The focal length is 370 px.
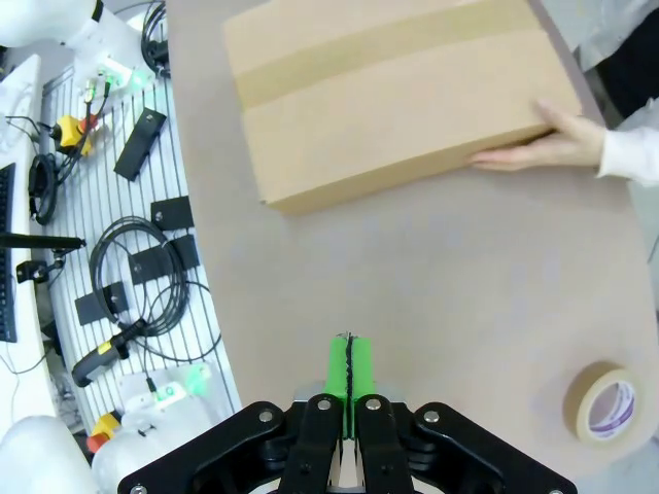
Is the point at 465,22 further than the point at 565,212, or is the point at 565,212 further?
the point at 565,212

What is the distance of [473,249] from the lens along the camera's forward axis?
16.96 inches

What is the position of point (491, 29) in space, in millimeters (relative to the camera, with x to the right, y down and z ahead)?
(176, -245, 328)

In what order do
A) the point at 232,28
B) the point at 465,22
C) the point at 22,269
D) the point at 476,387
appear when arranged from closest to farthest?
the point at 465,22 < the point at 232,28 < the point at 476,387 < the point at 22,269

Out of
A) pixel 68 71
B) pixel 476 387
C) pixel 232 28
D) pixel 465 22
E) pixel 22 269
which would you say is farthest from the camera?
pixel 68 71

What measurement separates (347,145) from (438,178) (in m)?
0.145

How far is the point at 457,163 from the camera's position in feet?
1.324

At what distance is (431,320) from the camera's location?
437 mm

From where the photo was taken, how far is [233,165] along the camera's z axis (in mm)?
486

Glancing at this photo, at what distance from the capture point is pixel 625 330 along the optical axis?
38.7 cm

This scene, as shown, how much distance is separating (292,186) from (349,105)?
10.0cm

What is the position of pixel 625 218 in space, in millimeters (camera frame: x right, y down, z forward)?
(400, -49, 392)

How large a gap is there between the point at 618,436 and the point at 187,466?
0.532 meters

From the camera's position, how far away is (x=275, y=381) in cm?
46.5

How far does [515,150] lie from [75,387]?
37.87 inches

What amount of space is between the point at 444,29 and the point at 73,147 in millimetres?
765

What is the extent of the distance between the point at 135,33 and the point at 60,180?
0.371m

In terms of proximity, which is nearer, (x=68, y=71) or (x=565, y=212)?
(x=565, y=212)

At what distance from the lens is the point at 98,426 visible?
0.621 metres

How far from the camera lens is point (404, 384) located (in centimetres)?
43.9

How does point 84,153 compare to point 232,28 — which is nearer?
point 232,28

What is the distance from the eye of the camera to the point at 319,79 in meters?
0.361

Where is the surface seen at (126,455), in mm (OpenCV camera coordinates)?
(-281, 277, 409)
